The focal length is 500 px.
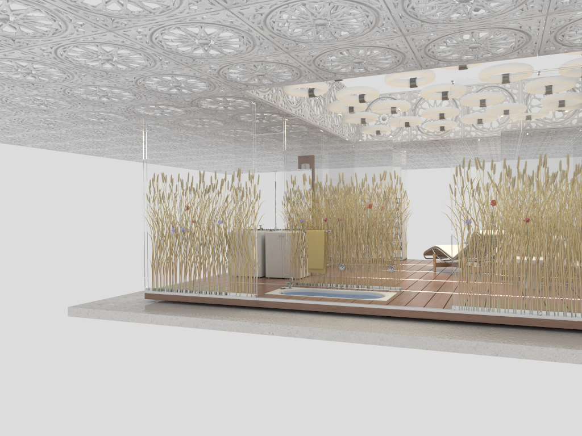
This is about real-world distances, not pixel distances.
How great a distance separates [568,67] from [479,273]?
2337mm

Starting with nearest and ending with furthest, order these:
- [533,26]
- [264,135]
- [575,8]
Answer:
[575,8] → [533,26] → [264,135]

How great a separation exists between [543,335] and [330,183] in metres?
3.56

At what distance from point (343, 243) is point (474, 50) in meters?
3.29

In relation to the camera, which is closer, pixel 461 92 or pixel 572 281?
pixel 572 281

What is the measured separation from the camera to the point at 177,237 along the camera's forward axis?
7.15m

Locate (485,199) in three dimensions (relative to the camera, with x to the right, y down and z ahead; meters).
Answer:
(2.14, -0.20, 5.55)

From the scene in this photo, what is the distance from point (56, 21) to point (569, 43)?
4.87 m

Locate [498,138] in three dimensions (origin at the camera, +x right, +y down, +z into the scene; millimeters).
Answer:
(2264, -870, 5492)

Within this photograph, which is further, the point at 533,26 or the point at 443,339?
the point at 443,339

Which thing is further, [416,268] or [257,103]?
[416,268]

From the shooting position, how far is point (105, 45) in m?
4.99

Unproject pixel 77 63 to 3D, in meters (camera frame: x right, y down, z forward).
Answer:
(-2.37, -1.71, 5.59)

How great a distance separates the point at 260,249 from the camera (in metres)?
8.79

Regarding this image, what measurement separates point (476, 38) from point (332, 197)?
3.24 m

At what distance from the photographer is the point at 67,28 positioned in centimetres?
453

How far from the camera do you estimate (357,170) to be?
740cm

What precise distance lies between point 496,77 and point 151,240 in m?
5.00

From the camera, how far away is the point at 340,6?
6.29m

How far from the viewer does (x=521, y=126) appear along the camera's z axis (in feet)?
17.7

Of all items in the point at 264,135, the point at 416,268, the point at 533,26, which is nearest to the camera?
the point at 533,26

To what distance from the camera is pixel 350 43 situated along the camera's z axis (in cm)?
500

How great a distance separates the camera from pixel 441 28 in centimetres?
460
